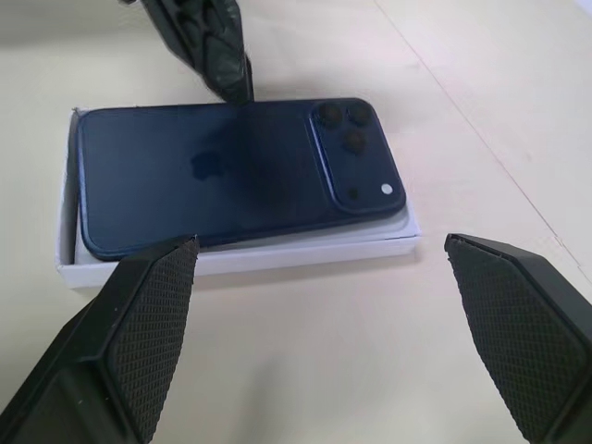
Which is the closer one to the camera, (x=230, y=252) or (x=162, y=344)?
(x=162, y=344)

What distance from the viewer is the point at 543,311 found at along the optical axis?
0.208ft

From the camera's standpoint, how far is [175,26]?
15.0 cm

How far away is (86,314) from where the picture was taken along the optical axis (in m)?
0.062

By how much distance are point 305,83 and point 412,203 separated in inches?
4.35

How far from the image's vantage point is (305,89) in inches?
9.72

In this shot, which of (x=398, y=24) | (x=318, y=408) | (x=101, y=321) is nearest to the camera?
(x=101, y=321)

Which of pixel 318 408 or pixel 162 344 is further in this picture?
pixel 318 408

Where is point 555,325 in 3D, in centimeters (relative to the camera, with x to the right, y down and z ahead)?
(4.5, 1.8, 6.1)

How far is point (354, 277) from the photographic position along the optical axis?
187mm

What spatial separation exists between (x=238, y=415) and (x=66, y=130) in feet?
0.534

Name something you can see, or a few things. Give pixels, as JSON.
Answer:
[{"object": "glossy dark navy-blue phone", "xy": [230, 171]}, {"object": "white box", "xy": [230, 259]}]

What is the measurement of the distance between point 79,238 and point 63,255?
0.011 m

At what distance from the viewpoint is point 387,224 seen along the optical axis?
197 millimetres

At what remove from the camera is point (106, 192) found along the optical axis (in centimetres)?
16.7

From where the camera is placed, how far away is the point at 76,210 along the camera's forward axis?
16.5 cm

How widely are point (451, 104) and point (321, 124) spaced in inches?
5.22

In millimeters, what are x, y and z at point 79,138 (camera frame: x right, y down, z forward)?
(-104, -41, 177)
